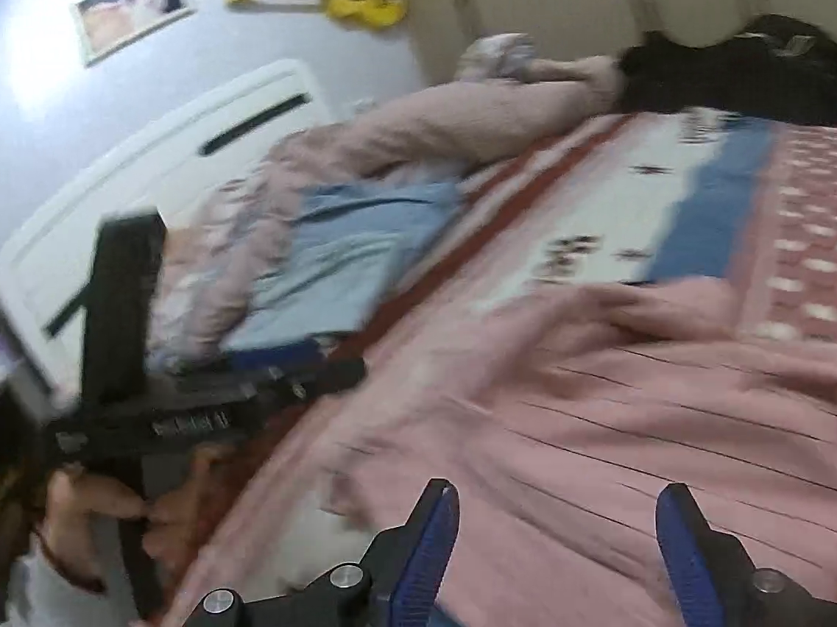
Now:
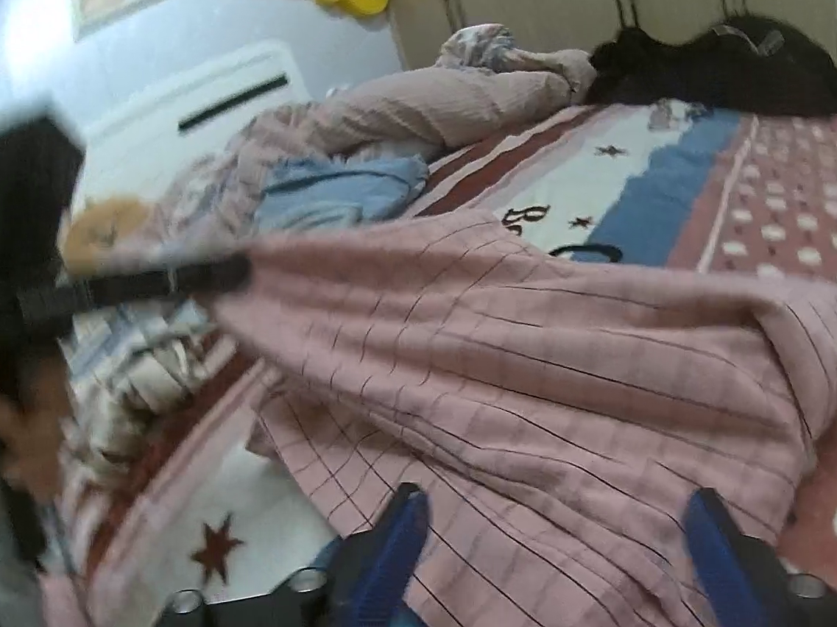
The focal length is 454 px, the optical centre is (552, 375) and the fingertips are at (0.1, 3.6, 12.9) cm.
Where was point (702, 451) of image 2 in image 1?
[776, 515]
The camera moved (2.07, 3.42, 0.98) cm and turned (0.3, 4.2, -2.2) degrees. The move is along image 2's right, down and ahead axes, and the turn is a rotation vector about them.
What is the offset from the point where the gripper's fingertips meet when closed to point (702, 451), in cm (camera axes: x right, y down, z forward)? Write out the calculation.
In image 1: (776, 515)
Lens distortion: too large to triangulate
Depth: about 14.1 cm
Right of the camera: about 4.9 cm
Down from the camera: about 2.5 cm
Offset = (right, down, depth) - fingertips = (4.9, 2.5, 14.1) - (0.1, 3.6, 12.9) = (4.8, -1.1, 1.2) cm
Between the fingers? maybe
